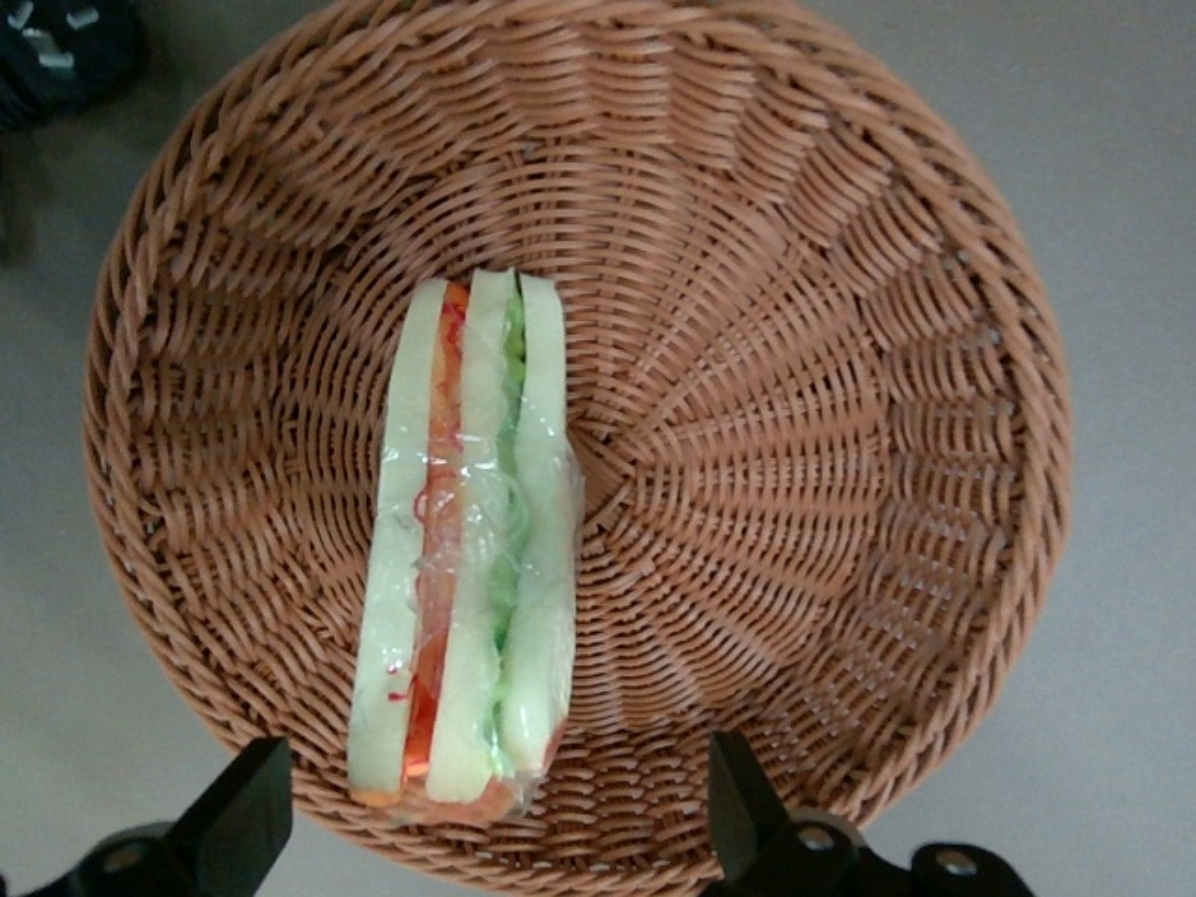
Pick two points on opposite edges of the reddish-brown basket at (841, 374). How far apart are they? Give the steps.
Physical size ≈ 29.0 cm
Opposite edges: (86, 448), (1069, 448)
Size in pixels = 1069 − 86 = 983 px
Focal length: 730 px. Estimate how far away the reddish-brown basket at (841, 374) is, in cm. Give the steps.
Depth = focal length × physical size / size in pixels = 730 × 29.0 / 983 = 21.5 cm
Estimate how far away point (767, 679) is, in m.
0.272
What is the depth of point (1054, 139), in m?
0.228
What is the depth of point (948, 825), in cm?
30.3
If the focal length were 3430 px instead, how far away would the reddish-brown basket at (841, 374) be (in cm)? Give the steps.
Depth = focal length × physical size / size in pixels = 3430 × 29.0 / 983 = 101.2 cm
